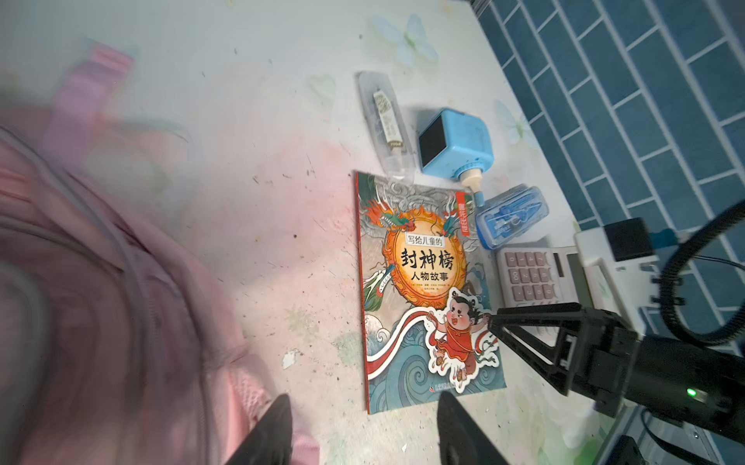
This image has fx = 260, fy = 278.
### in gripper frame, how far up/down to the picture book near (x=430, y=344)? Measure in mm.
The gripper should go 127 mm down.

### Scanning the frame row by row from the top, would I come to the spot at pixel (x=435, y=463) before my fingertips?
No.

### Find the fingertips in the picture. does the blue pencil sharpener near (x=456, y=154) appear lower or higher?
In the picture, the blue pencil sharpener near (x=456, y=154) appears higher than the fingertips.

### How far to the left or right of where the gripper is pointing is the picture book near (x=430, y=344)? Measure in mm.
It comes to 78 mm right.

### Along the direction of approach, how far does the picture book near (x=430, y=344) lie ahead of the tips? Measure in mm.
About 153 mm.

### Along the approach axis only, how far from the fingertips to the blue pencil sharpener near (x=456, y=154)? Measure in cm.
Looks like 25.9 cm.

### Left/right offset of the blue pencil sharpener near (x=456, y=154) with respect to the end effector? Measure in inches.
About 4.5 in right.

